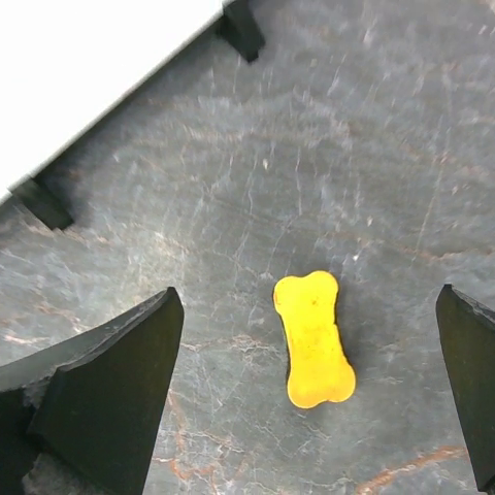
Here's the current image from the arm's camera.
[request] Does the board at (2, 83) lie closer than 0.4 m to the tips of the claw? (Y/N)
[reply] Y
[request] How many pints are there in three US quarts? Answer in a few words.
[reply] Six US pints
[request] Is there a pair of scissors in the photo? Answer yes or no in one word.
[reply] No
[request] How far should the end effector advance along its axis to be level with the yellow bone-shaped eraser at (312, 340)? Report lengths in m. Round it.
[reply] The yellow bone-shaped eraser at (312, 340): 0.03 m.
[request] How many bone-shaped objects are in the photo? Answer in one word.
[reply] One
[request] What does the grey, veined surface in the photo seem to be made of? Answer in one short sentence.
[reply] It seems to be made of marble or a marble-look material.
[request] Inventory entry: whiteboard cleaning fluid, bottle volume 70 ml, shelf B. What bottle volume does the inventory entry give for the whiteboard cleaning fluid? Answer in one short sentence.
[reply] The bottle volume is given as 70 ml.
